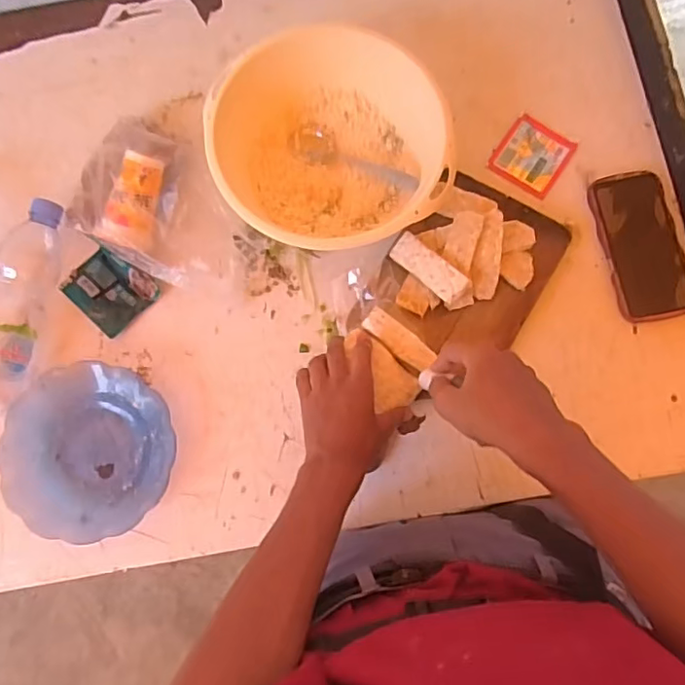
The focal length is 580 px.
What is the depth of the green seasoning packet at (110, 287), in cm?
66.3
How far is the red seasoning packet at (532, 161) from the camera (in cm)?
68.0
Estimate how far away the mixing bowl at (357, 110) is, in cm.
64.0
